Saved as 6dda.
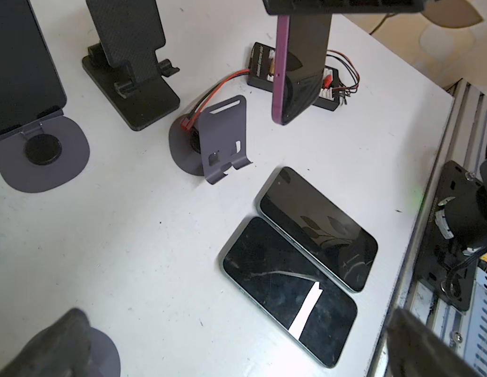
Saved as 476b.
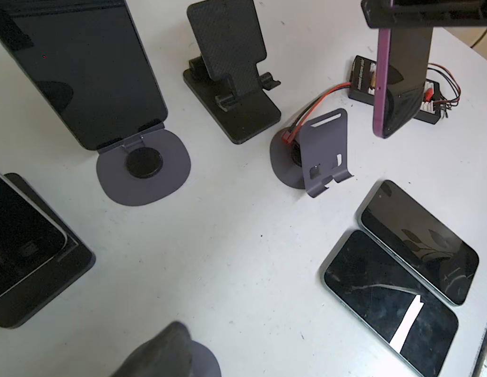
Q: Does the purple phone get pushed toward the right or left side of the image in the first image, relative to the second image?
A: left
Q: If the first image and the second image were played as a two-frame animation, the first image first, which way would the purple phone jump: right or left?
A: right
